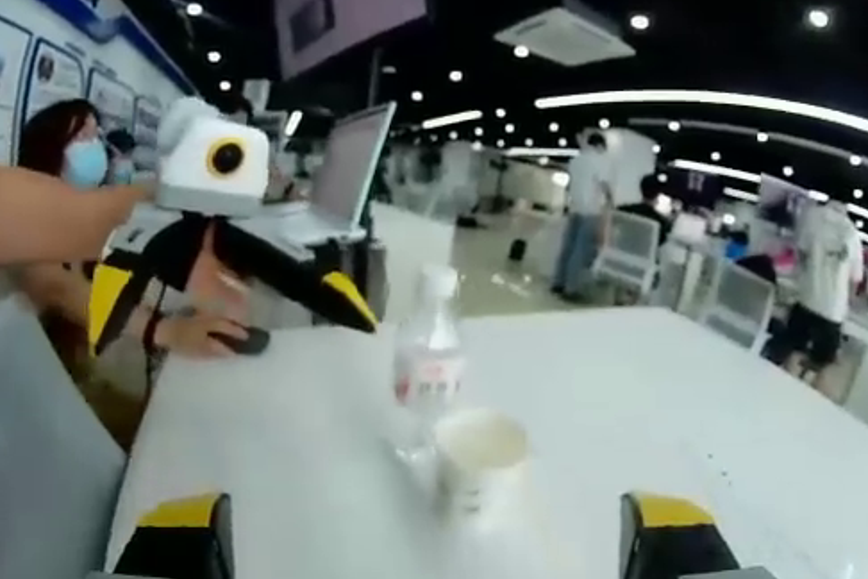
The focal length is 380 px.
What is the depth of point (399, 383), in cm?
31.4
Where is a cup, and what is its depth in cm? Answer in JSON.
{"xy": [483, 447], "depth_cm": 25.6}
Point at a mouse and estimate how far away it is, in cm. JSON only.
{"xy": [254, 345], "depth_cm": 48.9}
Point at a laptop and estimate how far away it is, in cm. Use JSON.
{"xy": [333, 215], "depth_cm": 73.1}
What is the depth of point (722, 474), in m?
0.314
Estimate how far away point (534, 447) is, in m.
0.370
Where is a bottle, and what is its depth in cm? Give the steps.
Location: (427, 342)
Endpoints: (394, 361), (464, 367)
Apparent size = √((464 − 394)² + (367 − 361)²) = 70 px
Physical size ≈ 5.7 cm
Depth = focal length × physical size ÷ apparent size = 380 × 5.7 ÷ 70 = 30.9 cm
